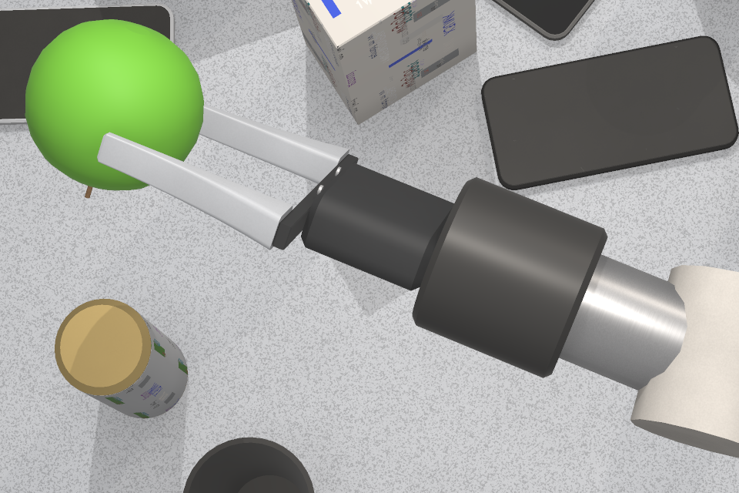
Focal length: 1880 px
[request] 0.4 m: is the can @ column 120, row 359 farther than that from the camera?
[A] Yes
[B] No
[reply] [A] Yes
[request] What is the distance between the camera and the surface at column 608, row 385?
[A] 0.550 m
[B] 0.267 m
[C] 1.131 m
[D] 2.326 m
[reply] [C] 1.131 m
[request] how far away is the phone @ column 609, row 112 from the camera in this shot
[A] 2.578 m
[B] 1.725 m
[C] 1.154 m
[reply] [C] 1.154 m
